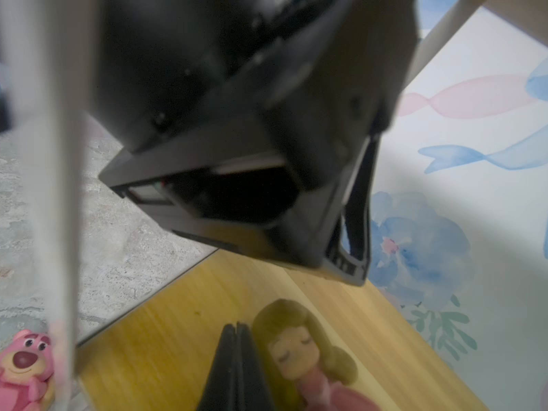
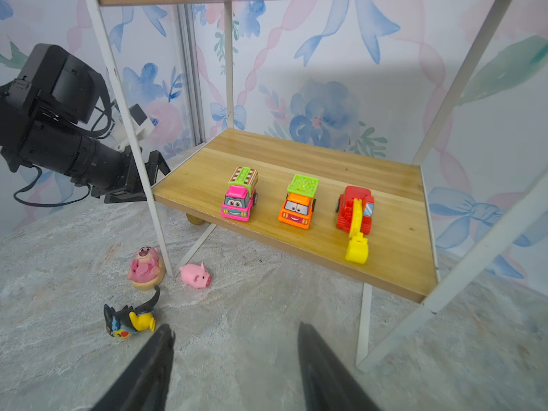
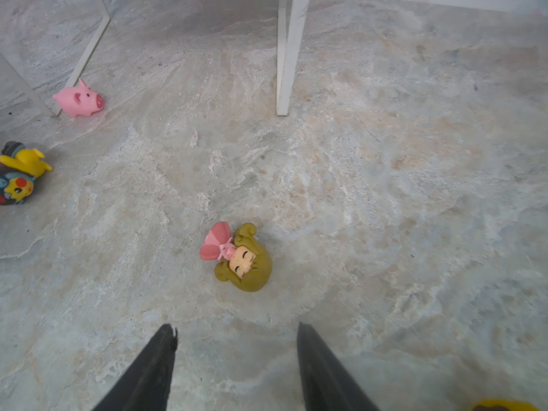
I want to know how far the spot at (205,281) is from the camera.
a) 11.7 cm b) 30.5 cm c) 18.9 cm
c)
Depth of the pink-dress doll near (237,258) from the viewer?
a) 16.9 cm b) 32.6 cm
a)
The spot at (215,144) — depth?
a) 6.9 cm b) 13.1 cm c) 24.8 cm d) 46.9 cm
c)
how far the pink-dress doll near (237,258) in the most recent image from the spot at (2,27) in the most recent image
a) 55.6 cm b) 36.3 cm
a)
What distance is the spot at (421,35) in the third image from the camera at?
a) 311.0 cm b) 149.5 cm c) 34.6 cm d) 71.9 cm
c)
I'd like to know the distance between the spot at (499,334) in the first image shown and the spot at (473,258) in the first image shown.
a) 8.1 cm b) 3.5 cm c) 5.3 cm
a)
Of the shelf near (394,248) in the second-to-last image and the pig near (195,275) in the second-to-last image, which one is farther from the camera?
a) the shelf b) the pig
b)
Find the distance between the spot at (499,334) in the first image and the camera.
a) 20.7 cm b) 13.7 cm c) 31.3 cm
c)
